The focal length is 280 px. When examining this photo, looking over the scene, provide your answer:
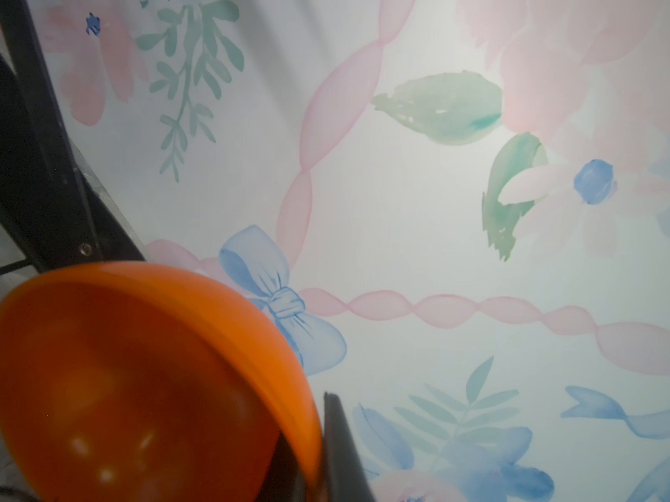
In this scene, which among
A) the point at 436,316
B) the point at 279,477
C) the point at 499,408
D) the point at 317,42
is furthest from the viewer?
the point at 499,408

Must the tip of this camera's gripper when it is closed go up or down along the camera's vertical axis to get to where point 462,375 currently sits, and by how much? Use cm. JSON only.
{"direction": "down", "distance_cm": 5.5}

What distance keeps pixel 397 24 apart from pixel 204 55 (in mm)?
136

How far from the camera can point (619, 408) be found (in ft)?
0.895

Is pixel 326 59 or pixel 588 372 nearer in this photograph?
pixel 326 59

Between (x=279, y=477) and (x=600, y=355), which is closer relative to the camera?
(x=279, y=477)

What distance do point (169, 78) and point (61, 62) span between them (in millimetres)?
79

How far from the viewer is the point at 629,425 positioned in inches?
10.92

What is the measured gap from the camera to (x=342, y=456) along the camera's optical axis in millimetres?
67

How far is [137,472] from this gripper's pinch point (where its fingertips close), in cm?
7.3

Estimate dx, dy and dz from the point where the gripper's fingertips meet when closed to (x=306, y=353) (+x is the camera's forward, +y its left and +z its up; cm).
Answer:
(16.3, 1.9, -3.8)

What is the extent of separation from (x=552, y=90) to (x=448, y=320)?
17.5 centimetres

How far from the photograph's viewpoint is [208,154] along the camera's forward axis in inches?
8.34

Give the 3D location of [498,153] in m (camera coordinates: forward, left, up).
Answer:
(0.217, -0.120, 0.068)

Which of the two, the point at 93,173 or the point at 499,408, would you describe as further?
the point at 499,408

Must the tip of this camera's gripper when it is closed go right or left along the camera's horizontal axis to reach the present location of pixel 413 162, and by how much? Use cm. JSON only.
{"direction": "right", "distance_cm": 6.7}

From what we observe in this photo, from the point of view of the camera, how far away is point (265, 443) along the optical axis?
3.87 inches

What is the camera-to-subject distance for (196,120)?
205 mm

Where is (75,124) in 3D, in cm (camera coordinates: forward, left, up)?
(20.1, 19.9, 9.2)

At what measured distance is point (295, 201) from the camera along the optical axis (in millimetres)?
223

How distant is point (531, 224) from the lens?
0.231 m

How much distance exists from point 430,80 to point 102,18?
23.5 centimetres

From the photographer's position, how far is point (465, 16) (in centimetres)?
19.5

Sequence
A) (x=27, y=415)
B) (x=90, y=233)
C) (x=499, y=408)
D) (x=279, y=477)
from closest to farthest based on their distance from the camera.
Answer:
(x=279, y=477), (x=27, y=415), (x=90, y=233), (x=499, y=408)

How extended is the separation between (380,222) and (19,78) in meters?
0.205

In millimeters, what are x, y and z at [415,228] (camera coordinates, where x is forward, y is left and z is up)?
(230, -63, 17)

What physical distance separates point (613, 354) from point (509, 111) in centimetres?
21.5
